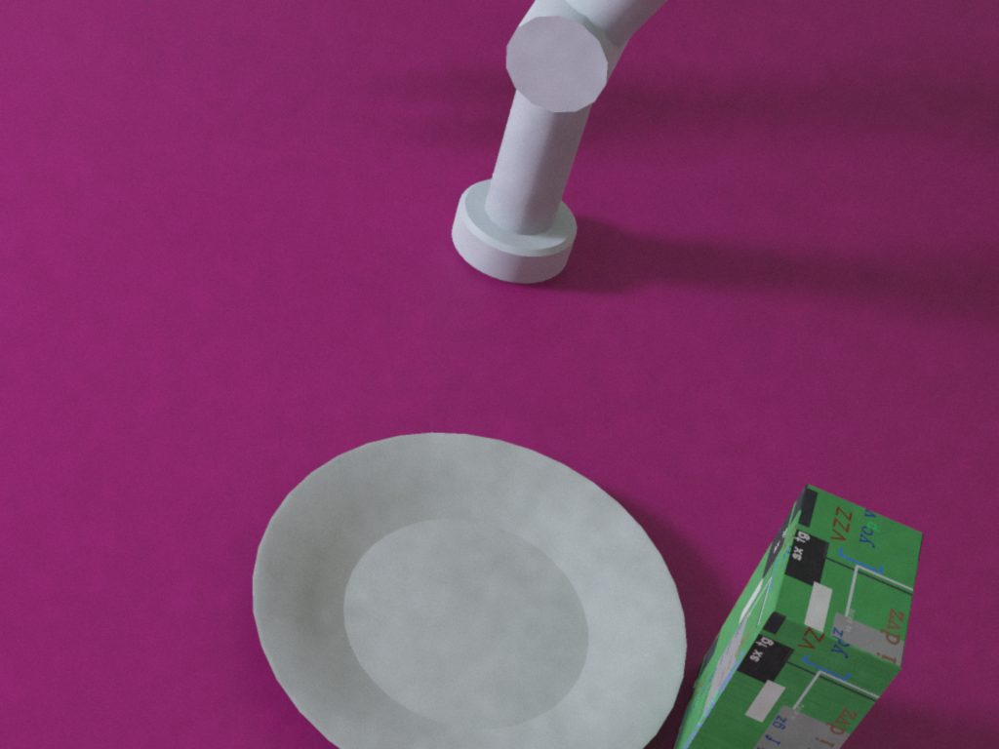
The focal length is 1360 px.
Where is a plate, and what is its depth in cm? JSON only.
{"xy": [466, 603], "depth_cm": 82.1}
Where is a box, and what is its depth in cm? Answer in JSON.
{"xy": [809, 633], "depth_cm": 64.4}
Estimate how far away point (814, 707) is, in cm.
67.5
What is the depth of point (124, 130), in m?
1.073
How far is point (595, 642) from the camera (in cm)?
82.0
